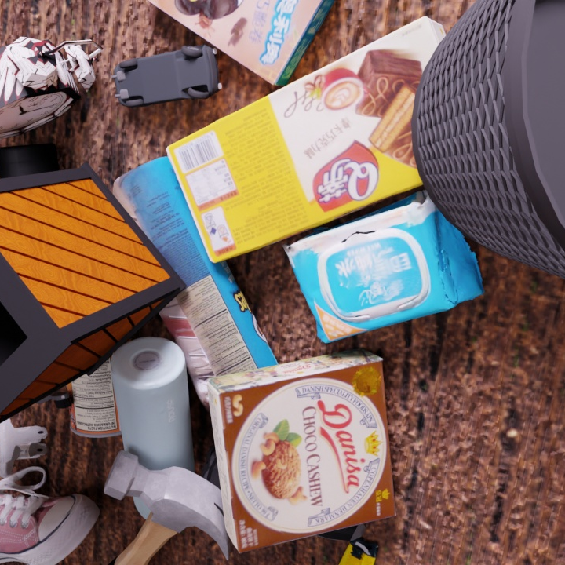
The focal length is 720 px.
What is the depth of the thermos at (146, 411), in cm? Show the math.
Edge pixels: (145, 336), (159, 469)
Actual size parallel to the image plane ≈ 12.5 cm
Apparent size = √((159 - 145)² + (469 - 336)²) = 134 px
Depth = focal length · actual size / apparent size = 720 · 12.5 / 134 = 67.2 cm
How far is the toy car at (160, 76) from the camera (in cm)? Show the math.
Edge pixels: (115, 84), (218, 68)
Actual size parallel to the image plane ≈ 9.2 cm
Apparent size = √((218 - 115)² + (84 - 68)²) = 104 px
Depth = focal length · actual size / apparent size = 720 · 9.2 / 104 = 63.7 cm
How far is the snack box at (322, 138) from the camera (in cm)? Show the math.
Edge pixels: (174, 170), (445, 33)
Actual size parallel to the image plane ≈ 24.2 cm
Apparent size = √((445 - 174)² + (170 - 33)²) = 304 px
Depth = focal length · actual size / apparent size = 720 · 24.2 / 304 = 57.3 cm
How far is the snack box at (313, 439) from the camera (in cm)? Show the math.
Edge pixels: (292, 361), (314, 534)
Actual size parallel to the image plane ≈ 14.8 cm
Apparent size = √((314 - 292)² + (534 - 361)²) = 174 px
Depth = focal length · actual size / apparent size = 720 · 14.8 / 174 = 61.2 cm
